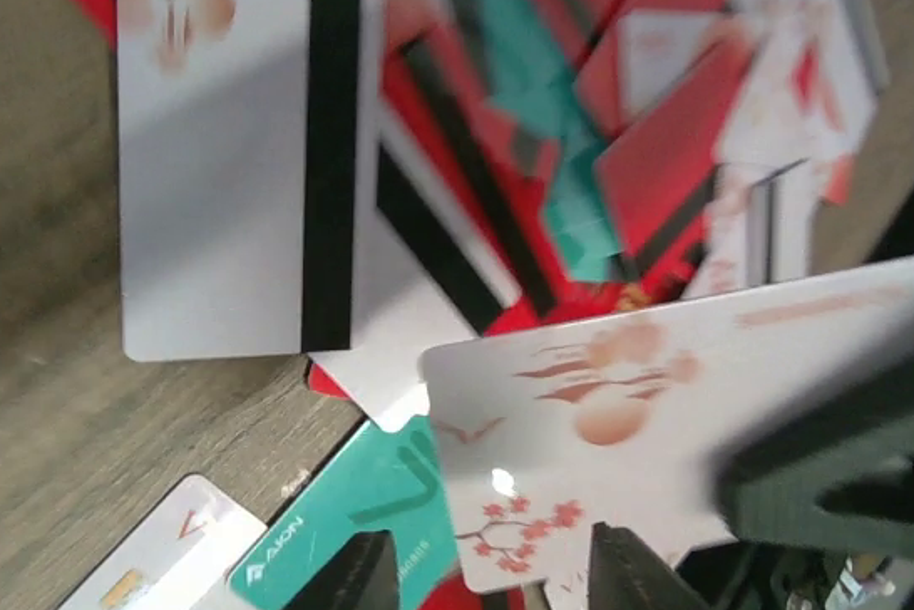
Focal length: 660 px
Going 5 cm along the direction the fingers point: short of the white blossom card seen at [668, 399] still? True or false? false
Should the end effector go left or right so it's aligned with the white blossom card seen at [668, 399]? right
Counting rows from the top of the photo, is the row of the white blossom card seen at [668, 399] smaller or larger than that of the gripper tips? smaller
